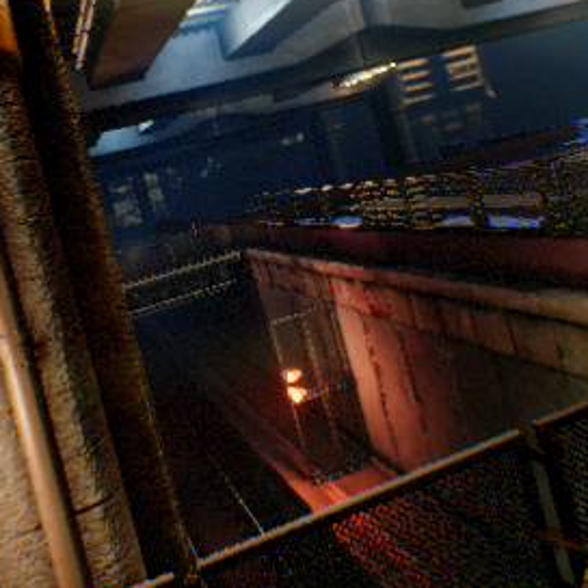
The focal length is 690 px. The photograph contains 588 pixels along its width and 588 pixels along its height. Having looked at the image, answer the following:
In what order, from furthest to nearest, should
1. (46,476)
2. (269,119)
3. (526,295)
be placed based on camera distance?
(269,119), (526,295), (46,476)

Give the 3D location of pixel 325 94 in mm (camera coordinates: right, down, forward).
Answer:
(2536, -16549, 55180)

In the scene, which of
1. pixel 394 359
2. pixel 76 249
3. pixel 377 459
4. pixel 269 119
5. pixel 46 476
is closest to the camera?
pixel 46 476

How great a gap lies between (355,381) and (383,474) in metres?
2.66

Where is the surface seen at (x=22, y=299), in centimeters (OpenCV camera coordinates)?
(-183, 2, 458)

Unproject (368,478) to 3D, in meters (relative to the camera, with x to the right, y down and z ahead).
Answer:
(2.02, 5.07, 21.72)

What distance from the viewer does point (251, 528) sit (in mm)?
23033

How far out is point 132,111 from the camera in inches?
1041

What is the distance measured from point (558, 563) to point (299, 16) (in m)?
16.1

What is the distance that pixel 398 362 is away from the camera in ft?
62.2

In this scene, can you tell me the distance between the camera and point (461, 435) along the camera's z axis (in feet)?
56.1

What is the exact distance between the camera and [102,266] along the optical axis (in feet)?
18.1

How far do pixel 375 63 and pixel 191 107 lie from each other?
863cm

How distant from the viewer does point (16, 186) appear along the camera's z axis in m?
4.48

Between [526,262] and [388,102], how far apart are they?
47776 millimetres

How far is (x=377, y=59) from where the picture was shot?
2986 centimetres

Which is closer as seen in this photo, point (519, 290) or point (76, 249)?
point (76, 249)

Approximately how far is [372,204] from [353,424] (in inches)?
517

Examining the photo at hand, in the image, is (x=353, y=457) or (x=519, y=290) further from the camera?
(x=353, y=457)

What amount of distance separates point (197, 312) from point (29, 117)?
40.4 meters

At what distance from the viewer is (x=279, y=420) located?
27.6m

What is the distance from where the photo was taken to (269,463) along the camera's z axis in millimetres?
24598
